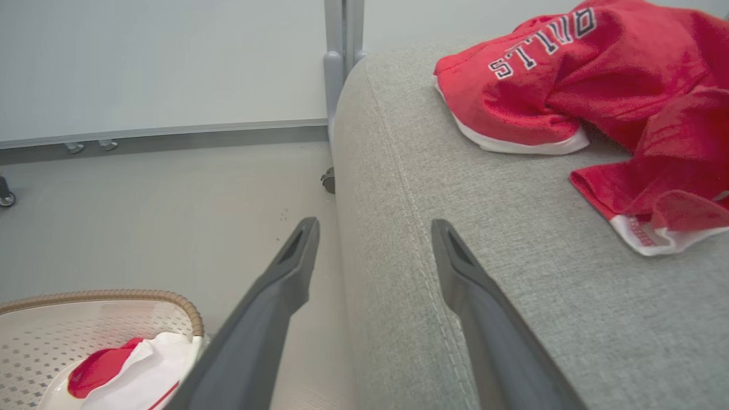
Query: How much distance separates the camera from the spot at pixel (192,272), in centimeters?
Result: 50.8 centimeters
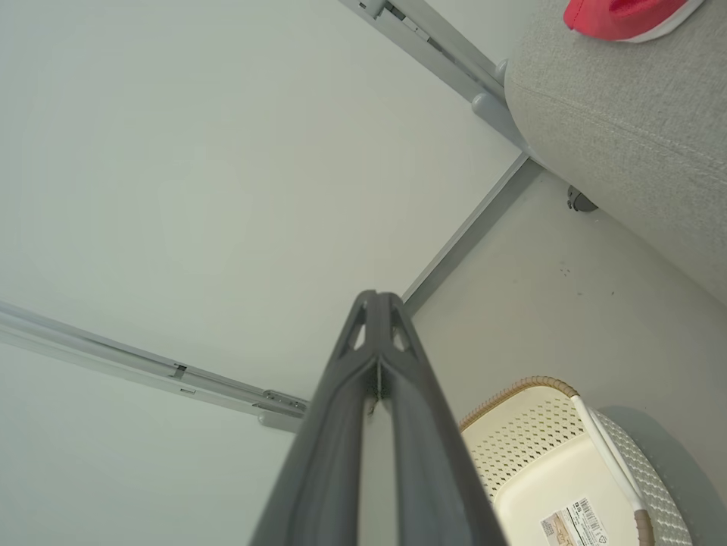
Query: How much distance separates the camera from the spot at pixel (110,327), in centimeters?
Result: 96.4 centimeters
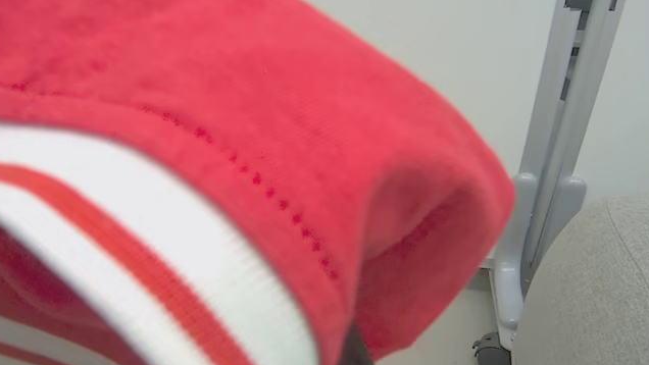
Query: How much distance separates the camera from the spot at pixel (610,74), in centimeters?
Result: 72.2 centimeters
